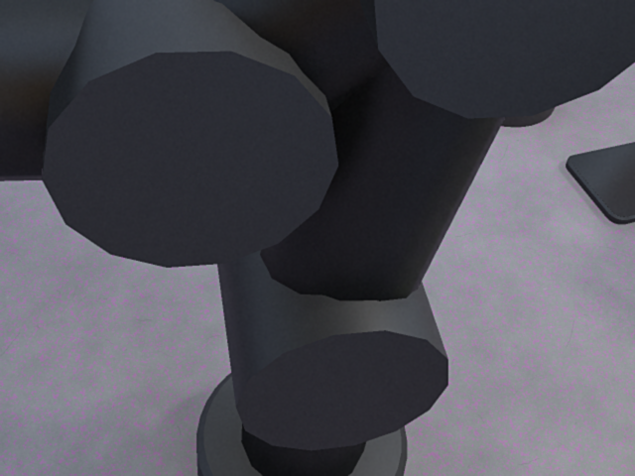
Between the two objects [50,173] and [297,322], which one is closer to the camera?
[50,173]

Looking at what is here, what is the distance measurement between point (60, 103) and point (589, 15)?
143 millimetres

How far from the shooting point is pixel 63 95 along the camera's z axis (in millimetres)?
228

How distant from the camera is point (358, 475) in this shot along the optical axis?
0.435 metres

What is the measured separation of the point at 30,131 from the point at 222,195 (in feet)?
0.195

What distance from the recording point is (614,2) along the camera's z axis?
0.212 m

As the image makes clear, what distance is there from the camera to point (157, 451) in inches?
18.58

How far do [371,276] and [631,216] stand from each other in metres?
0.394

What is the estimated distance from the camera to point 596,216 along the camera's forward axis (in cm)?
63.7

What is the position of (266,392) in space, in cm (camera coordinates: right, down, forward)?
(-2.0, 6.0, 32.1)

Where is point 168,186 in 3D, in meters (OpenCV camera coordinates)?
(-0.045, -0.015, 0.250)

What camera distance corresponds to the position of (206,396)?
499 mm

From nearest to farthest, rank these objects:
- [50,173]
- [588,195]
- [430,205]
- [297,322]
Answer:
[50,173]
[430,205]
[297,322]
[588,195]

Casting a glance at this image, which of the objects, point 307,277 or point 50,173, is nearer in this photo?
point 50,173

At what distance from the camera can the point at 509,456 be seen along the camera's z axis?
0.490 m

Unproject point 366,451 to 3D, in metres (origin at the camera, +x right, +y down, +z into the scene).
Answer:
(0.026, 0.115, 0.445)

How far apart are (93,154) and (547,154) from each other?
0.515m

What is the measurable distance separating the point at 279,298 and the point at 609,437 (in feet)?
0.936

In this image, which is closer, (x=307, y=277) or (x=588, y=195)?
(x=307, y=277)

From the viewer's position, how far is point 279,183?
258 millimetres

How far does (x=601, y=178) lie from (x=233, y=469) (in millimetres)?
388

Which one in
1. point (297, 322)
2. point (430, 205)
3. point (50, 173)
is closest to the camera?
point (50, 173)

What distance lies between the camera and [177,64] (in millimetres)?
219
